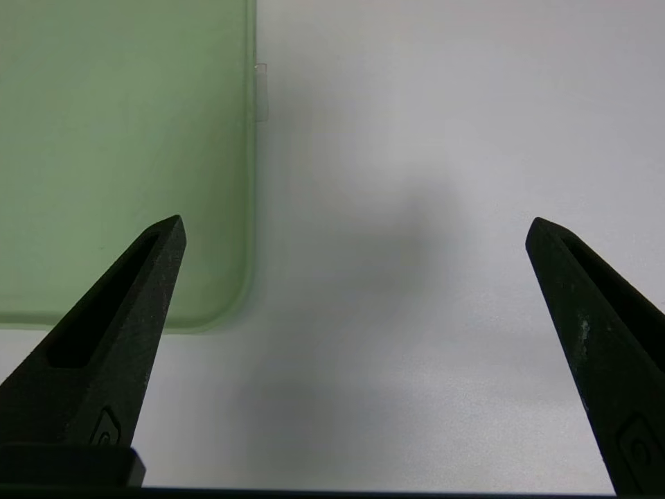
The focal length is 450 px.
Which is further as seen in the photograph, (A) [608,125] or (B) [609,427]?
(A) [608,125]

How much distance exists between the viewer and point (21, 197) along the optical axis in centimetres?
25.2

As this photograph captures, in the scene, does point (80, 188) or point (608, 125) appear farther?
point (80, 188)

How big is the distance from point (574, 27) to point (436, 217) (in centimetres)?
11.1

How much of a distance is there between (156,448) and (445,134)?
22.0cm

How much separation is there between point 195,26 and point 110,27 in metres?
0.052

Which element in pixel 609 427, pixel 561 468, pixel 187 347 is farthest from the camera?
pixel 187 347

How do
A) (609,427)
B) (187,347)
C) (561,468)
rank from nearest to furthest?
(609,427), (561,468), (187,347)

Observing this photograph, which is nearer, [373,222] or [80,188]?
[373,222]

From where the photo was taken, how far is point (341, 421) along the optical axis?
221 millimetres

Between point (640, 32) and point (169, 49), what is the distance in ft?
0.769

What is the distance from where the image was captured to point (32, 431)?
0.195 feet

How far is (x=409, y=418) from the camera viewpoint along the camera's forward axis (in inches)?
8.51

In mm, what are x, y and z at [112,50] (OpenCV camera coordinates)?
(-124, -112, 248)

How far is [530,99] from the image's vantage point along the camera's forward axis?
21.7 centimetres

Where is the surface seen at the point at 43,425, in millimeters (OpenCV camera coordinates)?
(-40, 25, 60)

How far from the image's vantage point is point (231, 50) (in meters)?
0.239

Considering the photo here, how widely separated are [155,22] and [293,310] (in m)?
0.177

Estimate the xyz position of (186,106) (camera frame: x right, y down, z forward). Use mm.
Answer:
(-79, -78, 240)

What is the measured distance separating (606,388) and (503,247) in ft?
0.458

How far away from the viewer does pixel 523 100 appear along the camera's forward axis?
0.218 meters

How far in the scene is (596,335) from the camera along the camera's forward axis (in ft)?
0.277

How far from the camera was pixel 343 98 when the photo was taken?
230mm
